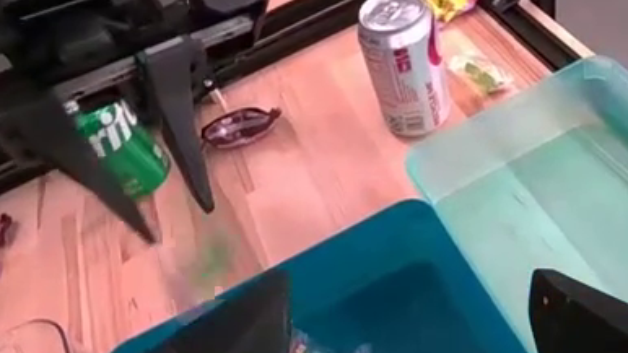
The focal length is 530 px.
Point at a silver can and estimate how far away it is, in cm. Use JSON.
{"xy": [399, 64], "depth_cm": 42.6}
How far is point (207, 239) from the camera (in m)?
0.491
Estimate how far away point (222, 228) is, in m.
0.495
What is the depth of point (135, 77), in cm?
25.8
